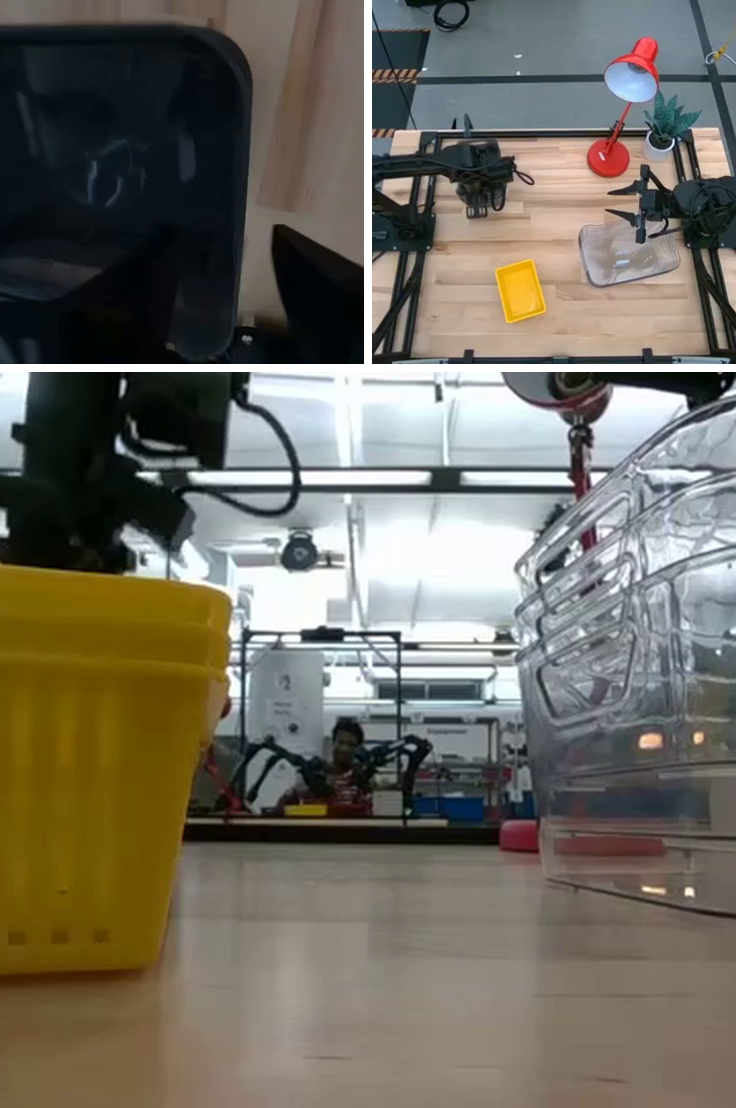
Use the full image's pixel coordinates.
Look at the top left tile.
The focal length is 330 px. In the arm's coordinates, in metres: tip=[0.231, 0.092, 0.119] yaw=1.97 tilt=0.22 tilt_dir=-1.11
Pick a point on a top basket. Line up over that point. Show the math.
Top basket: at (58, 151)
Spot straight below the gripper: (257, 150)
Gap right in the image ≈ -0.128 m
Gap up in the image ≈ 0.001 m
Image right, in the arm's axes = (cos(yaw), sin(yaw)) = (cos(1.97), sin(1.97)) = (-0.389, 0.921)
Image up, in the arm's axes = (-sin(yaw), cos(yaw)) = (-0.921, -0.389)
Move = gap right × image right + gap up × image up = -0.128 × (-0.389, 0.921) + 0.001 × (-0.921, -0.389) = (0.049, -0.118) m
Target = tip + move = (0.231, 0.092) + (0.049, -0.118) = (0.280, -0.026) m
Length of the move = √(0.049² + (-0.118)²) = 0.128 m
Lined up to begin with (within 0.02 m)? 0.128 ≥ 0.02, so no
